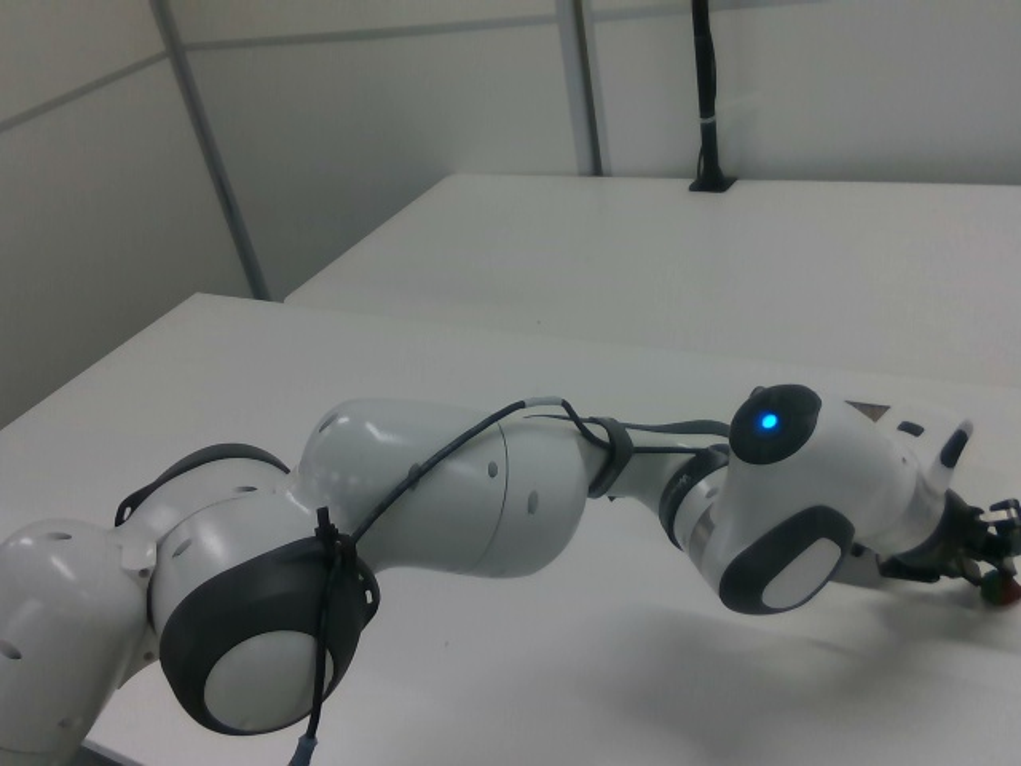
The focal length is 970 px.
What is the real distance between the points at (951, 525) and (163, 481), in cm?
60.6
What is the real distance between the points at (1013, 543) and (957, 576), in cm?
7.2
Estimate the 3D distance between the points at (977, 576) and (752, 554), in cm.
32.5
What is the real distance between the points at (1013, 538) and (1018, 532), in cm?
1.2
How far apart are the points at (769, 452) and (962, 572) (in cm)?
32.7
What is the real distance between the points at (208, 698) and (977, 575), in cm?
71.5
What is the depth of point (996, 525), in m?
0.819
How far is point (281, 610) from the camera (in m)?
0.513
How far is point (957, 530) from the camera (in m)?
0.791
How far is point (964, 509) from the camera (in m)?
0.803
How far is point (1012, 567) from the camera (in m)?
0.878
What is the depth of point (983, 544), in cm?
84.8
